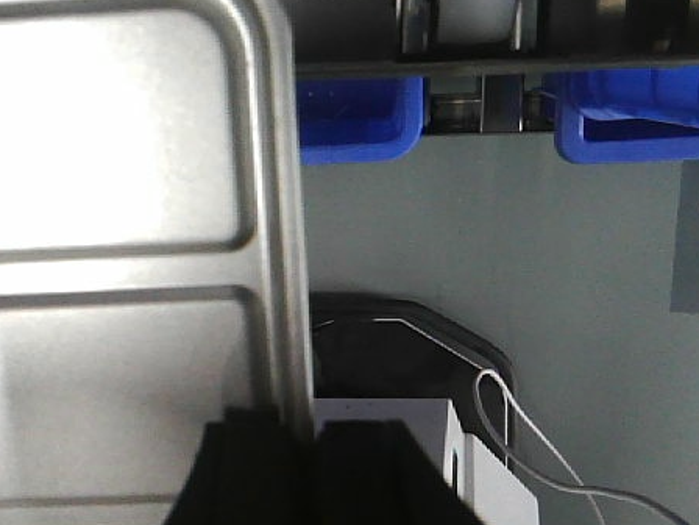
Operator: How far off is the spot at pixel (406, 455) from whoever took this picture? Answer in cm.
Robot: 10.6
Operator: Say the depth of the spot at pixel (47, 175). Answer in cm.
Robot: 11.8
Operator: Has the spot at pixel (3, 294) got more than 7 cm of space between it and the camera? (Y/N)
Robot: Y
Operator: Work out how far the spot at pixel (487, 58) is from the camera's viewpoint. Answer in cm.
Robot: 25.8
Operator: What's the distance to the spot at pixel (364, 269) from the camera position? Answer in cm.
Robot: 98.3
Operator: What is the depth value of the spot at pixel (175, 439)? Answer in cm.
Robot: 13.5
